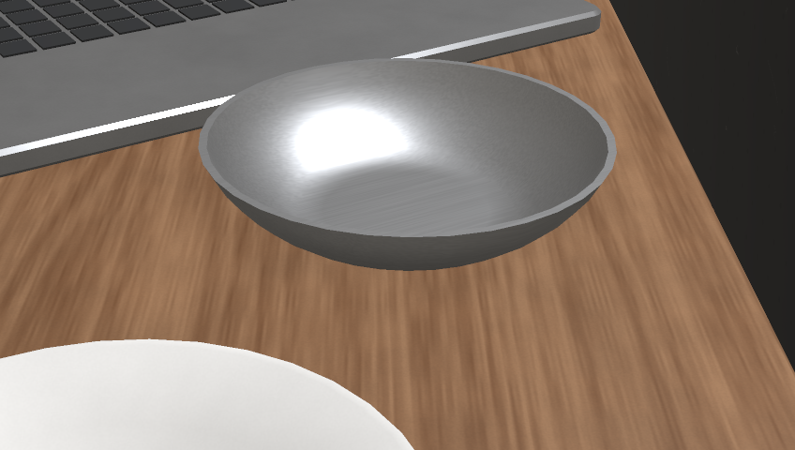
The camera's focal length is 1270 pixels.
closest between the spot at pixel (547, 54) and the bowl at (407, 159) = the bowl at (407, 159)
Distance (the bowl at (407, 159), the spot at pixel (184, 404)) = 187 millimeters
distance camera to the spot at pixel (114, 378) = 362 millimeters
